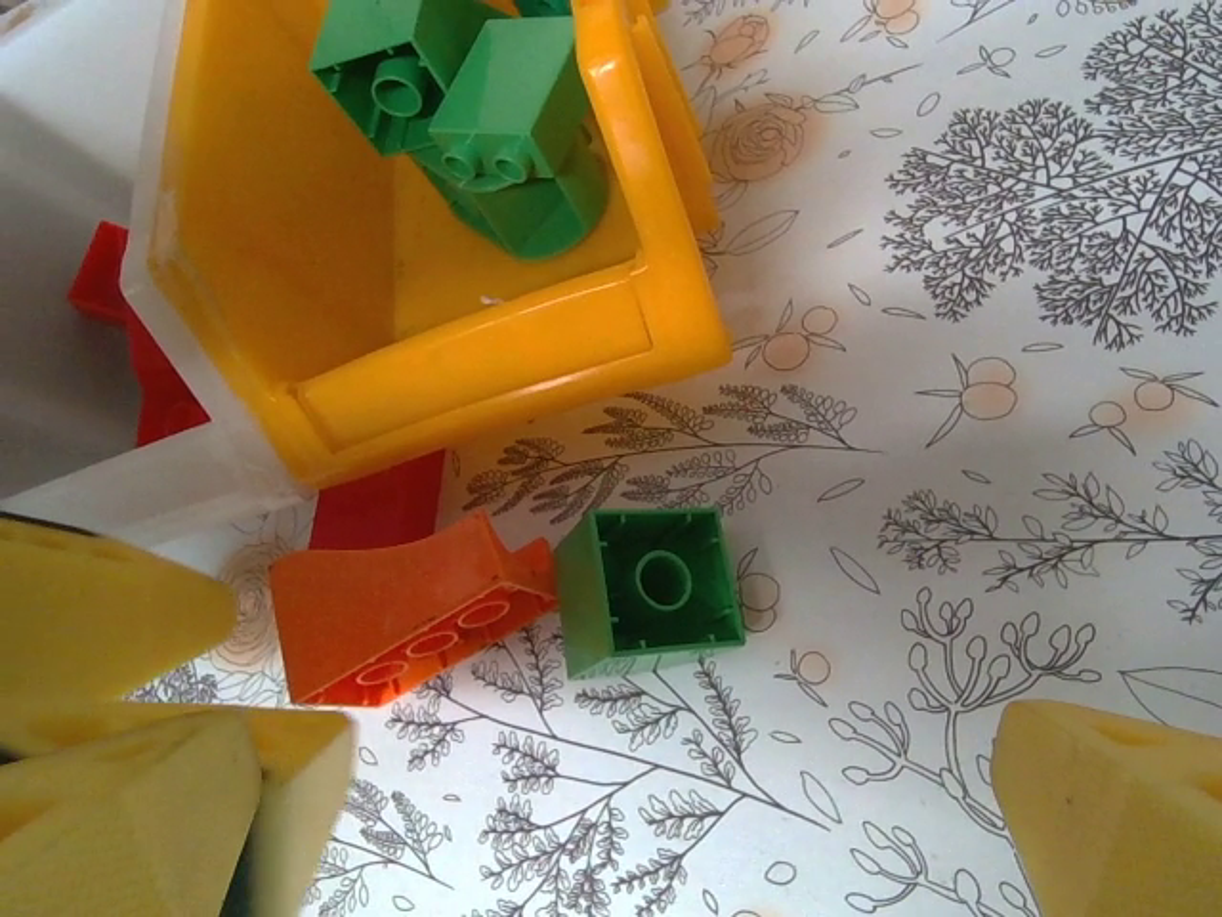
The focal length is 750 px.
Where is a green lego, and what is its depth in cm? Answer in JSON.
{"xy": [646, 577], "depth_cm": 16.3}
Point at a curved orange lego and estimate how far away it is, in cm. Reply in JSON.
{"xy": [371, 621], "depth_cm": 17.3}
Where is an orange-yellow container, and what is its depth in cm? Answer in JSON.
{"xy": [281, 258], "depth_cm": 20.2}
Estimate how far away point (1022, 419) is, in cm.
15.9
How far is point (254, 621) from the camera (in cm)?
23.1
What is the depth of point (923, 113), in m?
0.192
